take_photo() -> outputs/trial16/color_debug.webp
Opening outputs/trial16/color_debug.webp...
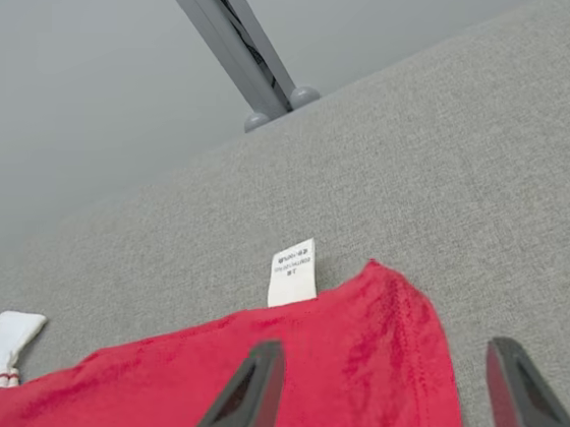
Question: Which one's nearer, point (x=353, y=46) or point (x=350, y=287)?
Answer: point (x=350, y=287)

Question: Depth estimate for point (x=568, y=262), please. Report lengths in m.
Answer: 0.190

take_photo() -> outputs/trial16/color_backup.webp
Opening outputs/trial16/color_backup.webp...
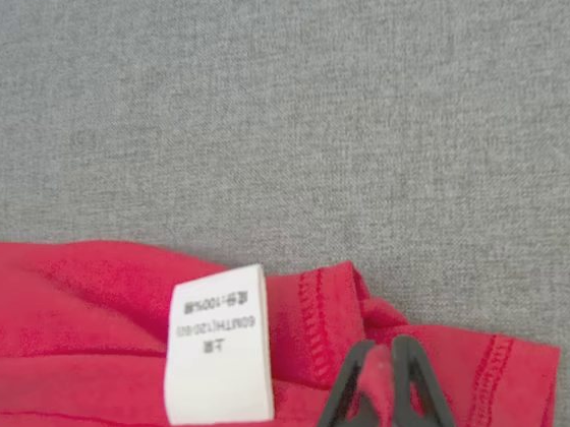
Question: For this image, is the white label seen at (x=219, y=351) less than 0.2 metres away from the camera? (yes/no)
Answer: Yes.

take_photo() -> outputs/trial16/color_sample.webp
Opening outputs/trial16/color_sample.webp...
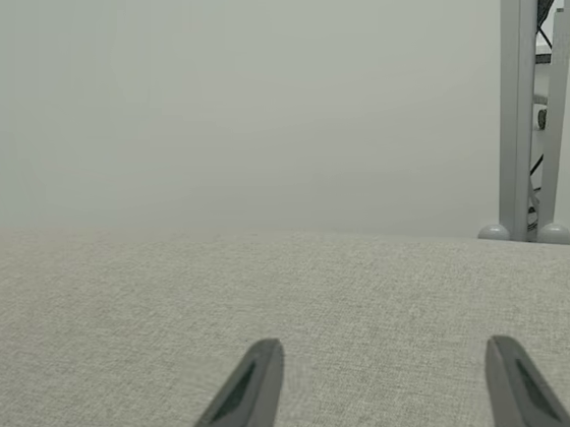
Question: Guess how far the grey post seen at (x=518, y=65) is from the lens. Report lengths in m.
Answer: 0.522

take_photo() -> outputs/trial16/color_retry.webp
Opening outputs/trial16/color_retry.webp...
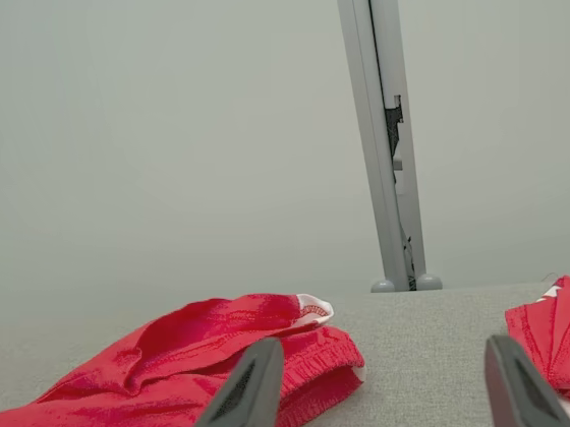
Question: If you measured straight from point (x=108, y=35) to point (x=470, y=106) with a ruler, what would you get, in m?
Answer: 0.477

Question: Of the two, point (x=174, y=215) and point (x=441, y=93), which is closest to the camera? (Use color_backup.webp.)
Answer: point (x=441, y=93)

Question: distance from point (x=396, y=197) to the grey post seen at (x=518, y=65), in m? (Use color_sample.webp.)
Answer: 0.206

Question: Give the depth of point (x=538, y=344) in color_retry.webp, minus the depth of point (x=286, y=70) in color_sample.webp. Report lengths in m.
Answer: -0.367

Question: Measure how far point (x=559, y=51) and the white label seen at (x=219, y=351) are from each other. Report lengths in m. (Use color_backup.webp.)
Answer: 0.117

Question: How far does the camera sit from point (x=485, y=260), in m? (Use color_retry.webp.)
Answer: 0.710

